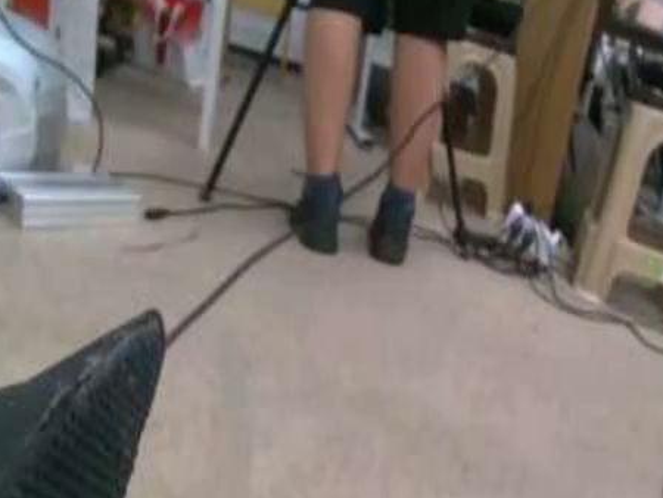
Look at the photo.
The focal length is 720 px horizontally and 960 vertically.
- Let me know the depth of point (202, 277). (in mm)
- Approximately 1346mm.
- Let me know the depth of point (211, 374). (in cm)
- That's 104cm.
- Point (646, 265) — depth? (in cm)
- I'd say 194cm.
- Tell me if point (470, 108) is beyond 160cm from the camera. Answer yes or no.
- yes
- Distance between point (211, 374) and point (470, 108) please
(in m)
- Roughly 1.80m.
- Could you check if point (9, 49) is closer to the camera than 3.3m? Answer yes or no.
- yes
